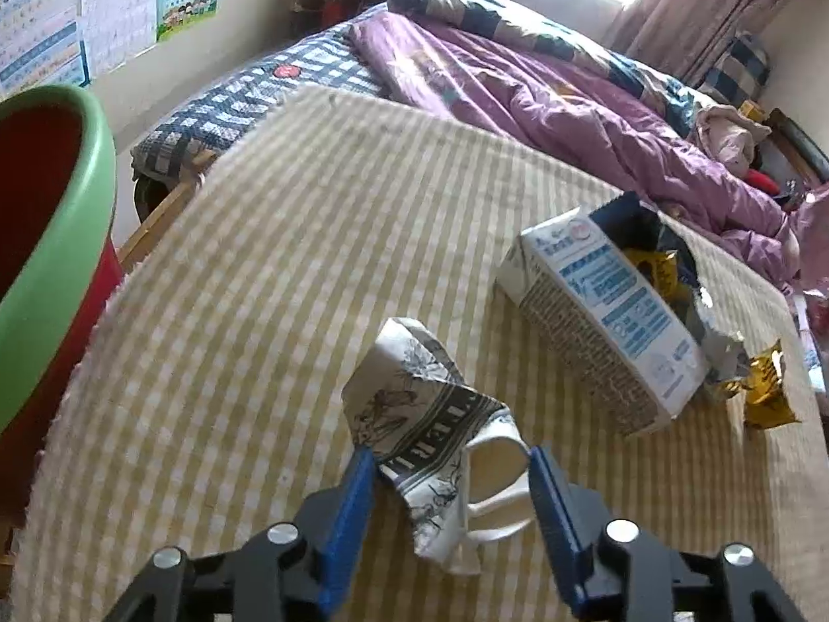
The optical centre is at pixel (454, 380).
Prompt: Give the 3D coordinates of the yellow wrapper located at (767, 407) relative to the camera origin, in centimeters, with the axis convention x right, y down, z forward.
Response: (20.6, 3.6, 20.9)

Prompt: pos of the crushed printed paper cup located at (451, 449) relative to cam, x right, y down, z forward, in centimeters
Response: (-0.1, 3.1, 12.9)

